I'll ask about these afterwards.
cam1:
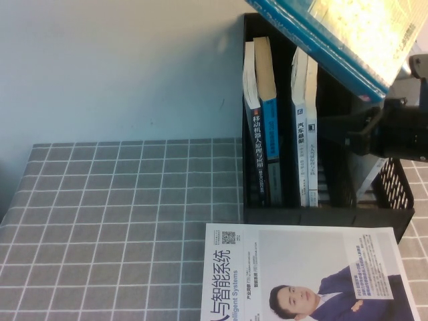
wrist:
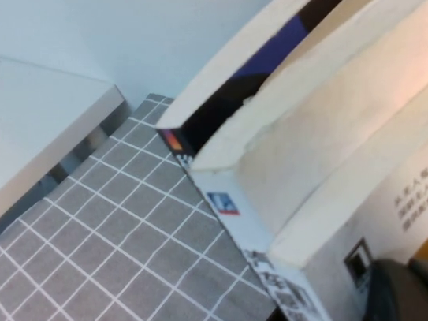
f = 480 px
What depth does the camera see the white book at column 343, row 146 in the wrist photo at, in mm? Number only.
117

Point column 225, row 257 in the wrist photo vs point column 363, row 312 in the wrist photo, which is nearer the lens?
point column 363, row 312 in the wrist photo

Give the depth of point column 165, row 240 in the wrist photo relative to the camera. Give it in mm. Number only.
484

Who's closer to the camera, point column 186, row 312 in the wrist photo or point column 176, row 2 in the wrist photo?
point column 186, row 312 in the wrist photo

